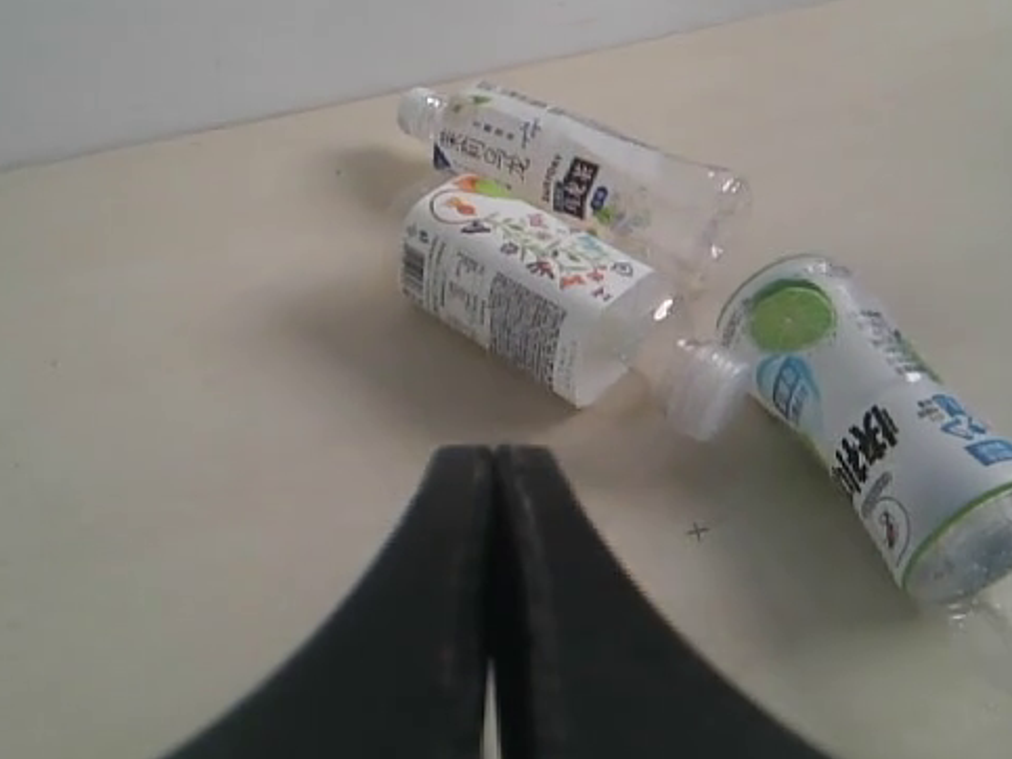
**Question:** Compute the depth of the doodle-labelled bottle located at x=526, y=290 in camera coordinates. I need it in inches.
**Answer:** Around 17.7 inches.

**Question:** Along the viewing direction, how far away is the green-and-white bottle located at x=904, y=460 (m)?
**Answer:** Around 0.381 metres.

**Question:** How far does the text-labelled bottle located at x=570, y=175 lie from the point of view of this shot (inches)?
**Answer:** Around 21.1 inches.

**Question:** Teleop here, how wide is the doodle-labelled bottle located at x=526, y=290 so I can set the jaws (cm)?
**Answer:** Around 6.8 centimetres.

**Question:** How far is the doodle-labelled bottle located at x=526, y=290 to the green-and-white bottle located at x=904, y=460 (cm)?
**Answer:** Around 16.3 centimetres.

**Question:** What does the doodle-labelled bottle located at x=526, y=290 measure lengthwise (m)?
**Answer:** Around 0.170 metres.

